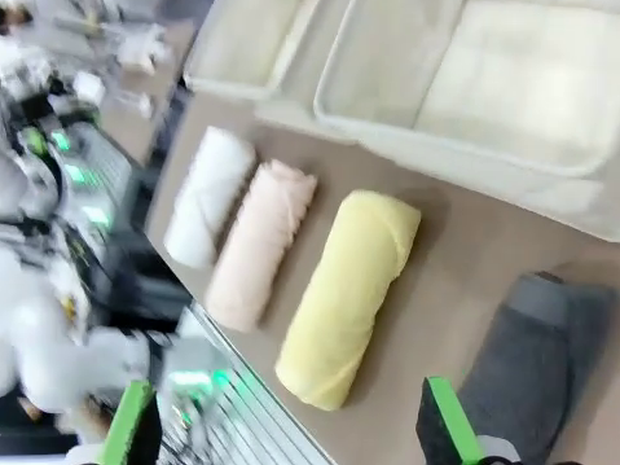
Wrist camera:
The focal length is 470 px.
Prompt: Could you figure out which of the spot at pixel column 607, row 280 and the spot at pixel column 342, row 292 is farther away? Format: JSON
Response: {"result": "spot at pixel column 342, row 292"}

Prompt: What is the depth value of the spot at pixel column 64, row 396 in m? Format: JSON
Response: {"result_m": 0.717}

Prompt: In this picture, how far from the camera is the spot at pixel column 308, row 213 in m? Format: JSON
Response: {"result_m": 0.585}

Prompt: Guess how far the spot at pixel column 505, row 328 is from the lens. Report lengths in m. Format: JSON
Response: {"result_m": 0.294}

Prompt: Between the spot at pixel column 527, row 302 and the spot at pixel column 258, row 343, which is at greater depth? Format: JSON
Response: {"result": "spot at pixel column 258, row 343"}

